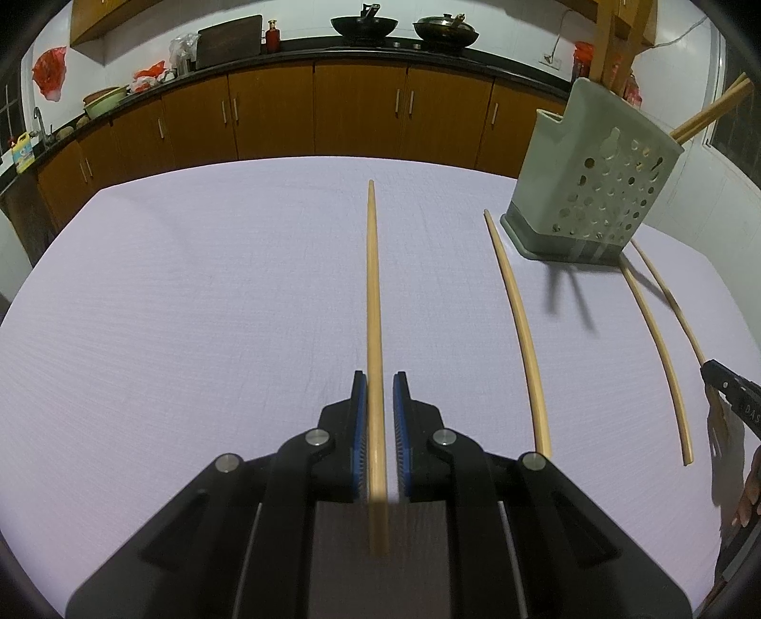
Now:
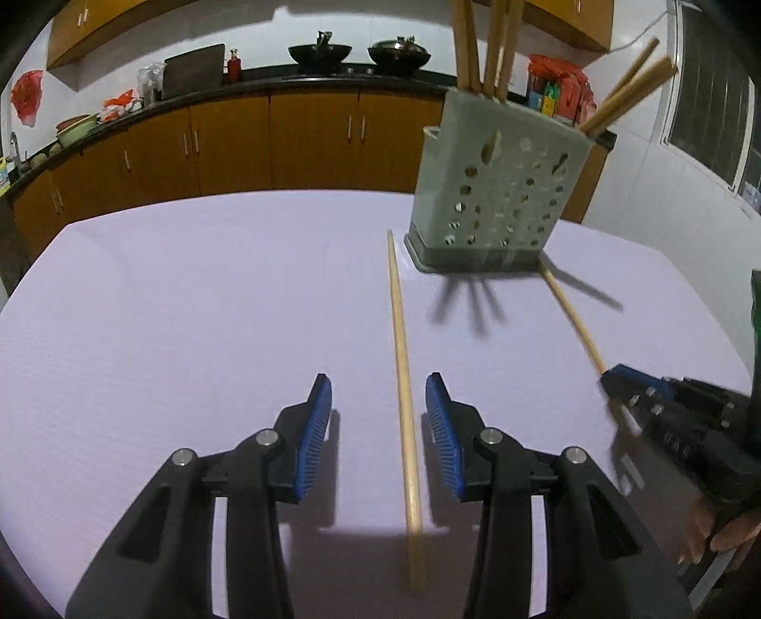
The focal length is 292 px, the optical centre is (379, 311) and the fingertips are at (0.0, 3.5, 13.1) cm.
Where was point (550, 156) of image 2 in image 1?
[650, 158]
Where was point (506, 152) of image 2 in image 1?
[620, 149]
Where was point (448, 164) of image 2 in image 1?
[572, 152]
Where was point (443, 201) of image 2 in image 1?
[559, 188]
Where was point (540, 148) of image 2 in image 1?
[645, 149]
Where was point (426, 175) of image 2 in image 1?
[540, 160]
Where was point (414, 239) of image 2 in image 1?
[518, 222]
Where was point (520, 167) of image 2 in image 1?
[627, 165]
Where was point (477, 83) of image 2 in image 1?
[605, 78]
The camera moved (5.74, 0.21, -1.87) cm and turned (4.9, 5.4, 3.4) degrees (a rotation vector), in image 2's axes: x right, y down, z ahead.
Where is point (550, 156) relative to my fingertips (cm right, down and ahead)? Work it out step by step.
Match in image 1: (650, 158)
Lens distortion: too large to triangulate
Depth by eye ≈ 17.2 cm
Right of the camera ≈ 13.0 cm
Down from the camera ≈ -11.8 cm
From the fingertips = (right, down, depth) − fingertips = (13.0, -11.8, 17.2) − (0.0, 3.5, 13.1) = (13.0, -15.3, 4.1) cm
Would closing now pinch that exact spot? no
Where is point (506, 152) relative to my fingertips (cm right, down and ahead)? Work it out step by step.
Match in image 1: (620, 149)
Lens distortion: too large to triangulate
Depth by eye ≈ 16.7 cm
Right of the camera ≈ 8.8 cm
Down from the camera ≈ -11.0 cm
From the fingertips = (right, down, depth) − fingertips = (8.8, -11.0, 16.7) − (0.0, 3.5, 13.1) = (8.8, -14.5, 3.6) cm
Would closing now pinch that exact spot? no
